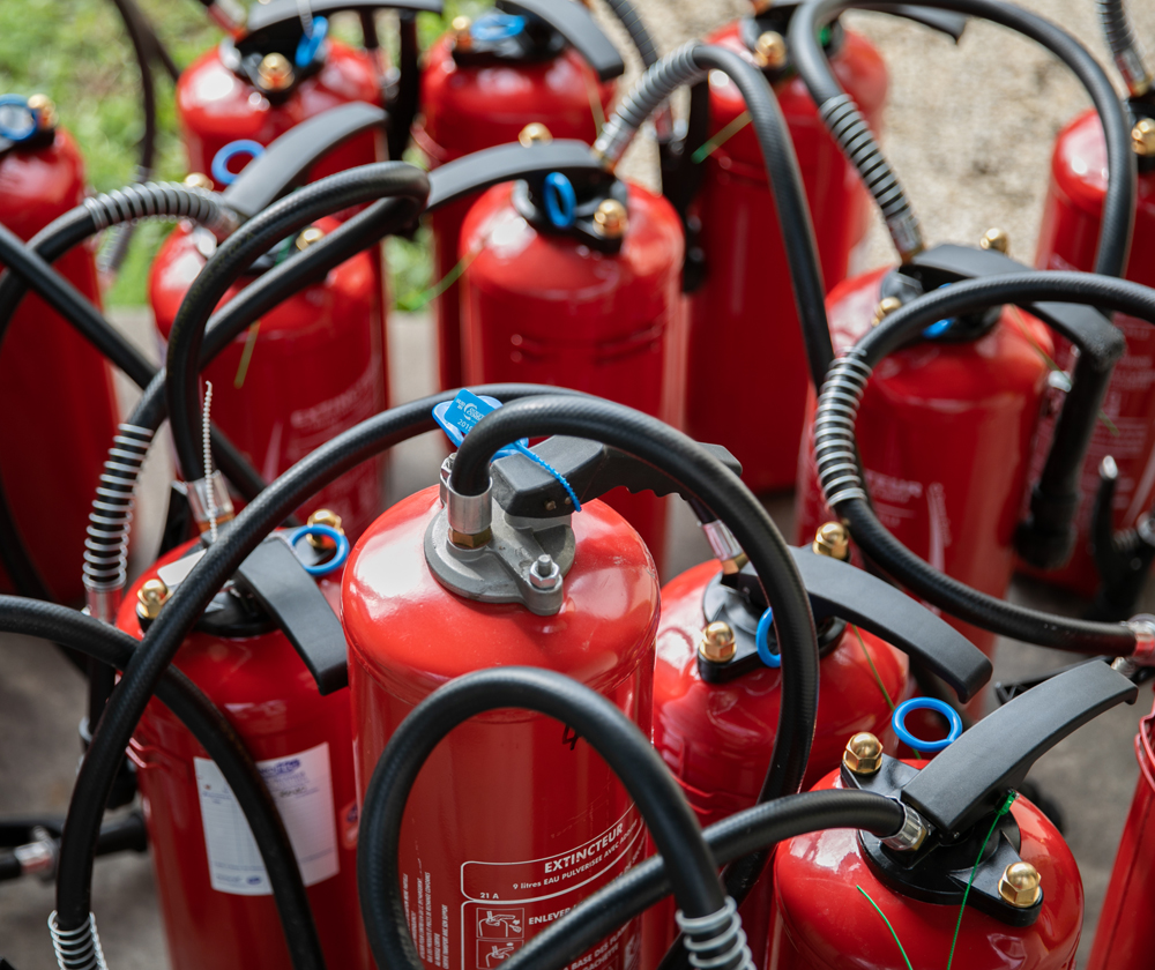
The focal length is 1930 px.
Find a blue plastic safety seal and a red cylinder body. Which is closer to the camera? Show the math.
Blue plastic safety seal: pixel (471, 415), depth ~ 95.6 cm
Red cylinder body: pixel (766, 270), depth ~ 164.9 cm
Comparison: 95.6 < 164.9
Answer: blue plastic safety seal
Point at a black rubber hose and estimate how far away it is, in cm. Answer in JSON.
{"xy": [195, 603], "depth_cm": 103.7}
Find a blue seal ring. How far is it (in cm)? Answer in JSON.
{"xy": [926, 706], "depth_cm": 107.6}
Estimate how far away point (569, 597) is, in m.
0.963
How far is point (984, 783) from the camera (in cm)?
96.6
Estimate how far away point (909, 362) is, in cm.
130.7
